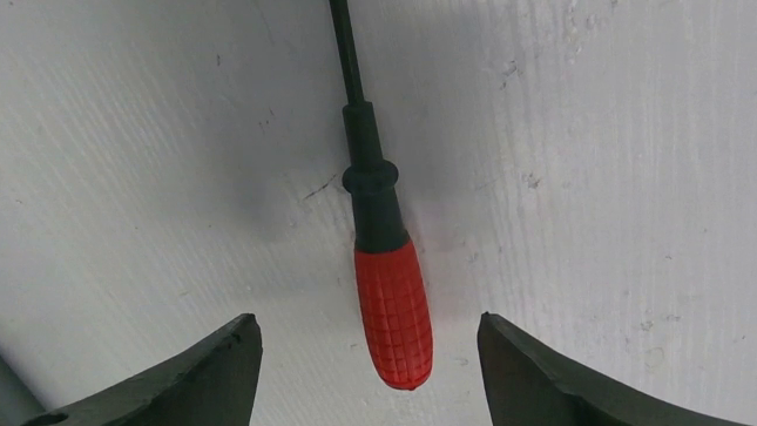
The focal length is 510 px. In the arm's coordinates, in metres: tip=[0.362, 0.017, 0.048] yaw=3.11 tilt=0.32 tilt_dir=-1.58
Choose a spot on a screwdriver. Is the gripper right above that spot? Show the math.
Screwdriver: at (391, 305)
Going straight down, the gripper lands at: (368, 301)
Error right in the image ≈ 0.007 m
Error up in the image ≈ -0.001 m
Image right, in the arm's axes = (cos(yaw), sin(yaw)) = (cos(3.11), sin(3.11)) = (-1.000, 0.032)
Image up, in the arm's axes = (-sin(yaw), cos(yaw)) = (-0.032, -1.000)
Move = error right × image right + error up × image up = 0.007 × (-1.000, 0.032) + (-0.001) × (-0.032, -1.000) = (-0.007, 0.001) m
New position = tip + move = (0.362, 0.017) + (-0.007, 0.001) = (0.355, 0.018) m
Length of the move = √((-0.007)² + 0.001²) = 0.007 m
Lined up (within 0.02 m)? 0.007 < 0.02, so yes
